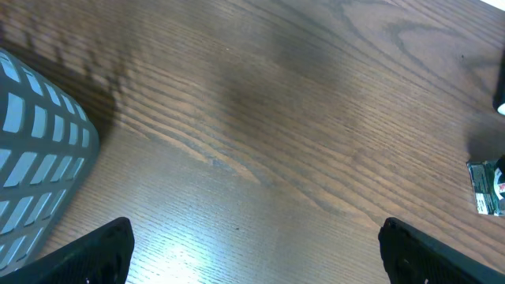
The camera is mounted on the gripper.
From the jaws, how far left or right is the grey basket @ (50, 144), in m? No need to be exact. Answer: 0.15 meters to the left.
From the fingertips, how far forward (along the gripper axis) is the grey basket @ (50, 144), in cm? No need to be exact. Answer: 9 centimeters.
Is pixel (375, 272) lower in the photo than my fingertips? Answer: Yes.
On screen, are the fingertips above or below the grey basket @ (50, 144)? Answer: Below.
